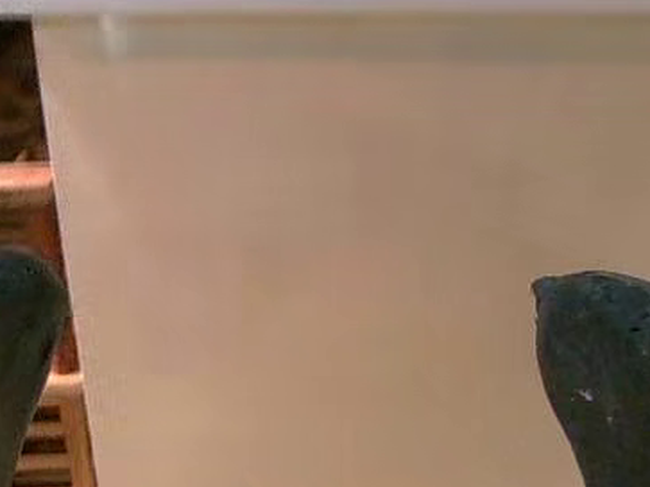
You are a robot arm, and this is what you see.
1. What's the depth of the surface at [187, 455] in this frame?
57 cm.
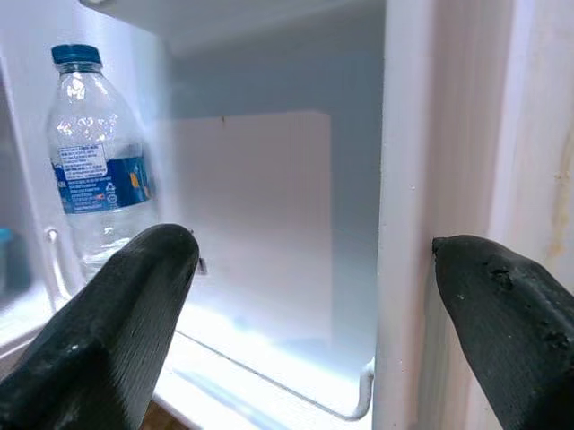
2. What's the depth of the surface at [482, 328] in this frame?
8 cm.
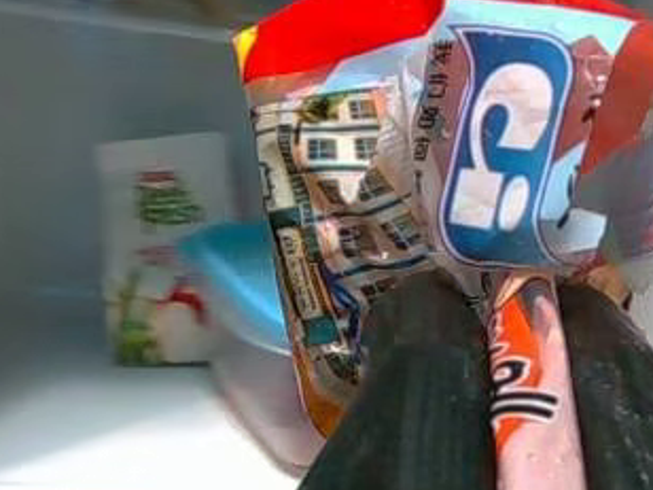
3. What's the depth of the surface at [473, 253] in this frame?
9 cm.
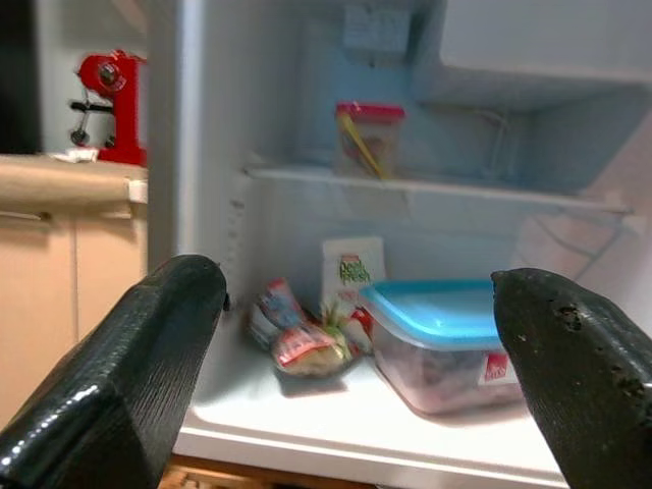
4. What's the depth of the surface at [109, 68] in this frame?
103 cm.
